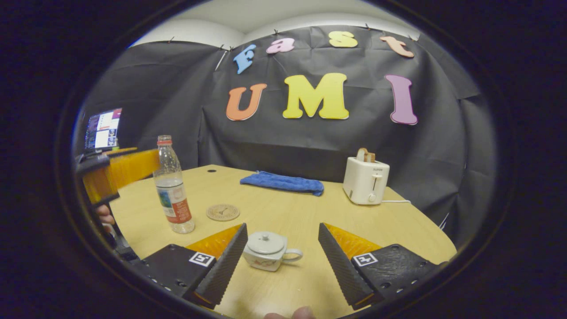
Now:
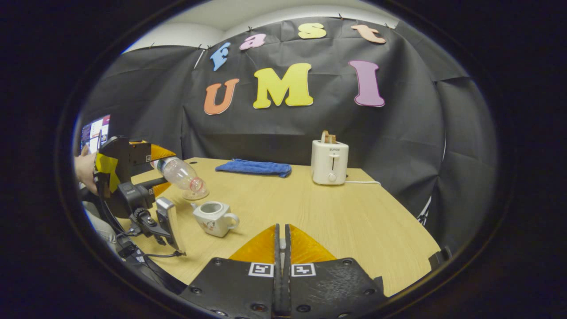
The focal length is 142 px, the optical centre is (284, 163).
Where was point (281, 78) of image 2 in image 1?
[314, 87]
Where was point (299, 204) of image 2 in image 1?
[345, 227]
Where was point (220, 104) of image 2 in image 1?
[245, 110]
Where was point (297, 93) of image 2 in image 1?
[332, 105]
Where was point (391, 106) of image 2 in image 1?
[422, 124]
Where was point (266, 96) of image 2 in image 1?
[298, 105]
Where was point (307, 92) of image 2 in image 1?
[342, 105]
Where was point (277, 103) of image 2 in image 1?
[310, 113]
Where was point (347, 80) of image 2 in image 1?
[382, 95]
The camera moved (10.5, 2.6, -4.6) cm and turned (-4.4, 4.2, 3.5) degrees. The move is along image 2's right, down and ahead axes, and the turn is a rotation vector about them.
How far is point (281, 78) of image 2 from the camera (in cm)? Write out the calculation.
Match in image 1: (314, 87)
Lens distortion: too large to triangulate
Depth by eye ≈ 68.2 cm
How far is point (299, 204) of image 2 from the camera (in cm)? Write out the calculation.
Match in image 1: (345, 227)
Lens distortion: too large to triangulate
Depth by eye ≈ 37.8 cm
